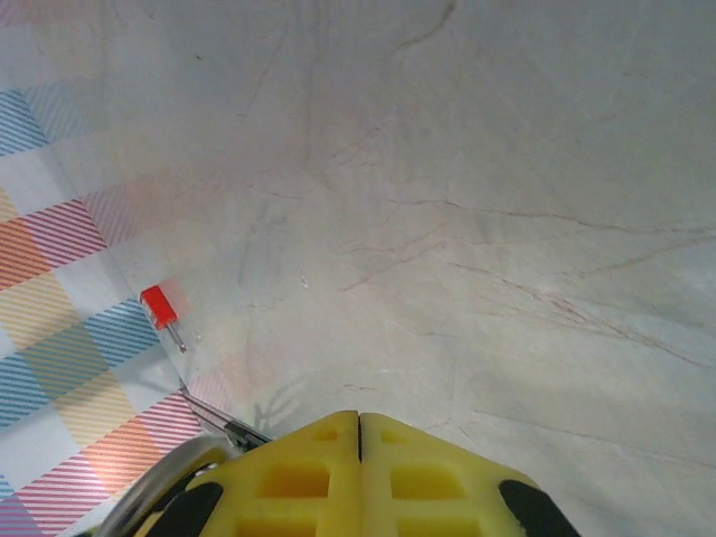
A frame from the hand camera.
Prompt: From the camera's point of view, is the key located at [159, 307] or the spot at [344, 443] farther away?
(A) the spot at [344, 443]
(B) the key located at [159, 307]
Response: (B)

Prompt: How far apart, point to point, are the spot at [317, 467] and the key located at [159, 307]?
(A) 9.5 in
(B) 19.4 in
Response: (B)

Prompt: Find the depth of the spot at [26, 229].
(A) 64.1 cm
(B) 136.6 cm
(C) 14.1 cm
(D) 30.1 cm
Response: (A)

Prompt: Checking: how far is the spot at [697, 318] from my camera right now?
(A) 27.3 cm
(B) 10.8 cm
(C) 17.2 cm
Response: (B)

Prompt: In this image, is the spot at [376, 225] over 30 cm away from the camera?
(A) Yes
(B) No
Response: (B)

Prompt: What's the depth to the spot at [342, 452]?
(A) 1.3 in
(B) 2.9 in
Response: (B)

